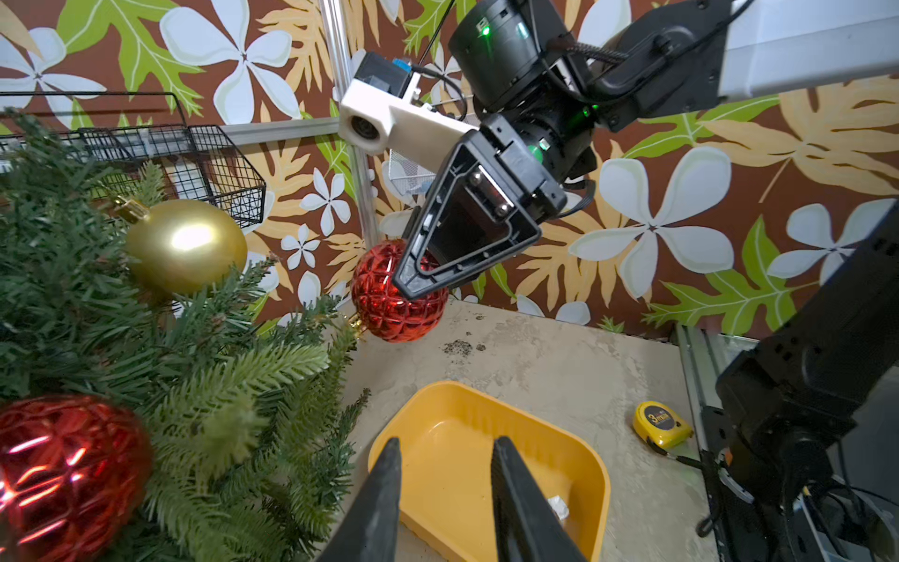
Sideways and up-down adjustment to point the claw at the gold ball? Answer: 143 mm to the left and 27 mm up, roughly.
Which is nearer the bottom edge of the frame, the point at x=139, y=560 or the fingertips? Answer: The point at x=139, y=560 is nearer the bottom of the frame than the fingertips.
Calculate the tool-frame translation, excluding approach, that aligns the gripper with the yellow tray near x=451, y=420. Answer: To center the yellow tray near x=451, y=420 on the tool axis, the gripper moves 5 mm to the right and 290 mm down.
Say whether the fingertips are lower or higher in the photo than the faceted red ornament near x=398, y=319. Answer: The fingertips are lower in the photo.
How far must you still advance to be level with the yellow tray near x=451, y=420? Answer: Something like 258 mm.
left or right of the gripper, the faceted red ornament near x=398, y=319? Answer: I'm going with left.
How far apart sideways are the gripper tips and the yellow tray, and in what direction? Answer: About 5 mm to the right, I think.
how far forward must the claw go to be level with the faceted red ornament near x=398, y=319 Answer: 73 mm from the fingertips.
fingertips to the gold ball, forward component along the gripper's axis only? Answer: Roughly 99 mm.
